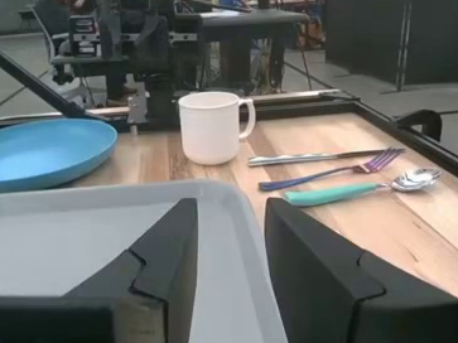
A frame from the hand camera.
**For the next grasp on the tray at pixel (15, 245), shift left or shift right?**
Left.

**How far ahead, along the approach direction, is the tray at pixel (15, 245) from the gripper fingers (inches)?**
Around 10.7 in.

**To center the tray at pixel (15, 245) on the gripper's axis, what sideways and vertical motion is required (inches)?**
7.8 in left, 7.8 in down.

